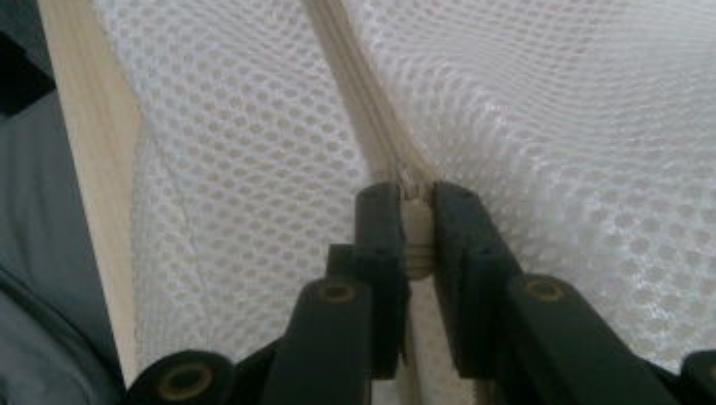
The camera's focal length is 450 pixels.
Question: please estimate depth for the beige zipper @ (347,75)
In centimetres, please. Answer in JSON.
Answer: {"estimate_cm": 10.2}

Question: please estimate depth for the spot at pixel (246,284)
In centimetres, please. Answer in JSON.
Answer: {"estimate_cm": 9.6}

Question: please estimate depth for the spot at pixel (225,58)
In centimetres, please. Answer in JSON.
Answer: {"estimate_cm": 9.9}

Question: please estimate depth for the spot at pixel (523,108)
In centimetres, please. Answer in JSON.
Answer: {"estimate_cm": 9.5}

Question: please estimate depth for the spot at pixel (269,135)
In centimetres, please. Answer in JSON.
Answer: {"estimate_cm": 9.7}

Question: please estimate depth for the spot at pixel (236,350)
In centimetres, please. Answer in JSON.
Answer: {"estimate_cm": 9.5}

